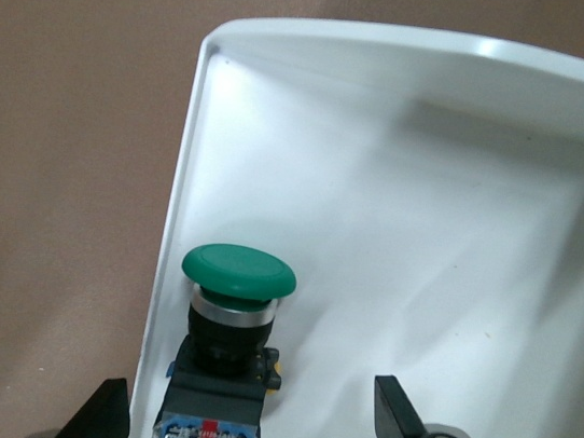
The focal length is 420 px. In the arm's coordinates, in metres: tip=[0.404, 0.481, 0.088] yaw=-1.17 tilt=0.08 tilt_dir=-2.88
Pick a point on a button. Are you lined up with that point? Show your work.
Button: at (236, 327)
Spot straight below the gripper: (250, 383)
Error right in the image ~ -0.004 m
Error up in the image ~ 0.027 m
Image right, in the arm's axes = (cos(yaw), sin(yaw)) = (cos(-1.17), sin(-1.17)) = (0.390, -0.921)
Image up, in the arm's axes = (-sin(yaw), cos(yaw)) = (0.921, 0.390)
Move = error right * image right + error up * image up = -0.004 * (0.390, -0.921) + 0.027 * (0.921, 0.390) = (0.023, 0.014) m
New position = tip + move = (0.404, 0.481) + (0.023, 0.014) = (0.427, 0.495) m
Length of the move = sqrt(0.023**2 + 0.014**2) = 0.027 m
Lined up (within 0.02 m)? 0.027 >= 0.02, so no
